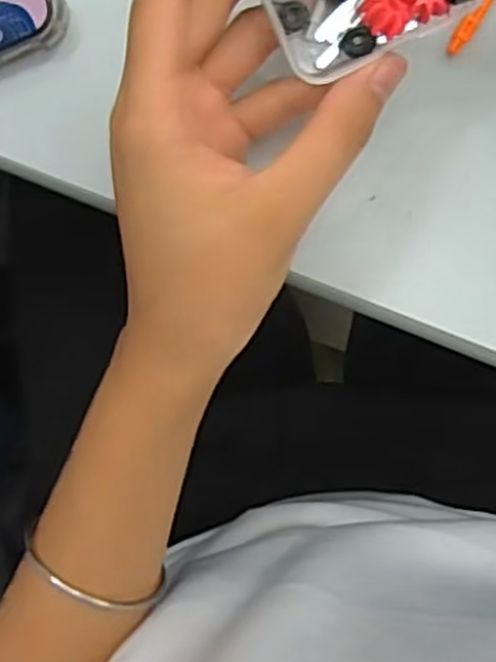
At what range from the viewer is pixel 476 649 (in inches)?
12.10

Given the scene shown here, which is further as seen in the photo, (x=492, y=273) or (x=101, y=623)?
(x=101, y=623)

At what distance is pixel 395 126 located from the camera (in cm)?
28.6

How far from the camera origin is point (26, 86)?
29.6 cm

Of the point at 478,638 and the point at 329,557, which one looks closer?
the point at 478,638

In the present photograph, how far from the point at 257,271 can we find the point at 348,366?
1.066 feet

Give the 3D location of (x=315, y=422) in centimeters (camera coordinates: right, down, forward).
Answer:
(4.2, 5.8, 51.6)

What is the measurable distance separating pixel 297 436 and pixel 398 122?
0.875 ft

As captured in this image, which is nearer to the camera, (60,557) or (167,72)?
(167,72)

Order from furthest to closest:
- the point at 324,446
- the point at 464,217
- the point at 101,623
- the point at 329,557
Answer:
the point at 324,446
the point at 329,557
the point at 101,623
the point at 464,217

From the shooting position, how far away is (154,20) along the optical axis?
0.220 metres

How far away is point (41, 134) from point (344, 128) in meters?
0.132

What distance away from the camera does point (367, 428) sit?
1.701ft

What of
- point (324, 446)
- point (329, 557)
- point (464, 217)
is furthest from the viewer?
point (324, 446)

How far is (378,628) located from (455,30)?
0.228 m

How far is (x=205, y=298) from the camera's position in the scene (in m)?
0.246

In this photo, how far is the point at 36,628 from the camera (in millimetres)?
328

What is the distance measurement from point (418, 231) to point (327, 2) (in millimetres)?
94

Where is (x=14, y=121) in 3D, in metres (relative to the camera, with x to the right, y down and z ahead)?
(-0.095, -0.086, 0.300)

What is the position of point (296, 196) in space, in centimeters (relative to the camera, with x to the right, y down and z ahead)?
(1.5, -4.2, 23.8)

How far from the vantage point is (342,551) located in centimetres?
37.2

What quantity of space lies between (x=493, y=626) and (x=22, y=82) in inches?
11.20

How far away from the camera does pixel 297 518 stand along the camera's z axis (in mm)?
405
